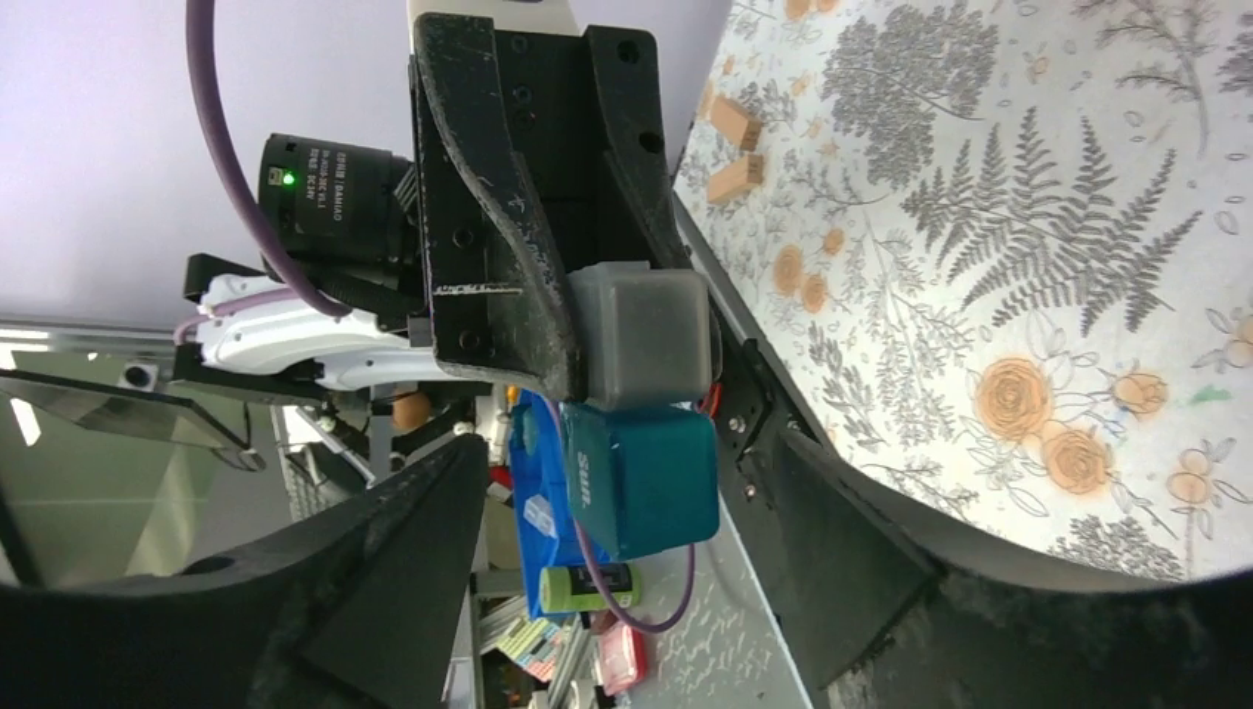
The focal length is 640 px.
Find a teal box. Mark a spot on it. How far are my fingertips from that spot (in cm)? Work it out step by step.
Where the fingertips would meet: at (629, 440), depth ≈ 14.9 cm
Teal box: at (642, 451), depth ≈ 12.1 cm
Ahead = object depth − fingertip depth = 12.1 − 14.9 = -2.8 cm
Right of the fingertips ≈ 0.3 cm
Down from the fingertips ≈ -0.1 cm
Straight-line distance = √(ahead² + right² + down²) = √((-2.8)² + 0.3² + (-0.1)²) = 2.8 cm
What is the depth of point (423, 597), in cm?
9.9
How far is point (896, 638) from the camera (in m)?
0.076
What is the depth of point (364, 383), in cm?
49.9
